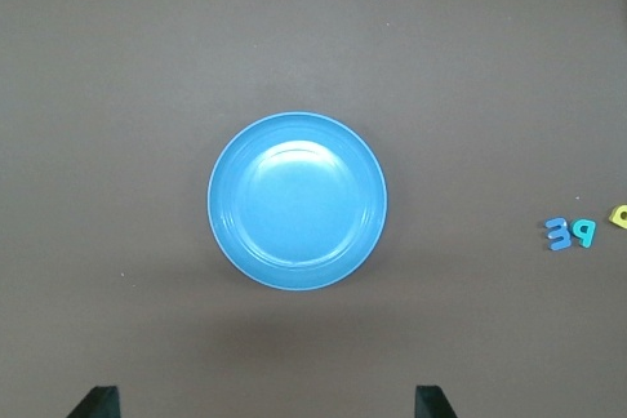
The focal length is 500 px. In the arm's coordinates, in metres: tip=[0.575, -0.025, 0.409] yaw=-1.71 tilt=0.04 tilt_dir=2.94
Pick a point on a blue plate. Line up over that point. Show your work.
Blue plate: at (298, 201)
Spot straight below the gripper: (292, 218)
Offset right in the image ≈ 0.007 m
Offset up in the image ≈ 0.018 m
Image right, in the arm's axes = (cos(yaw), sin(yaw)) = (cos(-1.71), sin(-1.71)) = (-0.139, -0.990)
Image up, in the arm's axes = (-sin(yaw), cos(yaw)) = (0.990, -0.139)
Move = offset right × image right + offset up × image up = 0.007 × (-0.139, -0.990) + 0.018 × (0.990, -0.139) = (0.017, -0.009) m
Goal = tip + move = (0.575, -0.025) + (0.017, -0.009) = (0.592, -0.034) m
Length of the move = √(0.017² + (-0.009)²) = 0.019 m
Already lined up (within 0.02 m)? 0.019 < 0.02, so yes
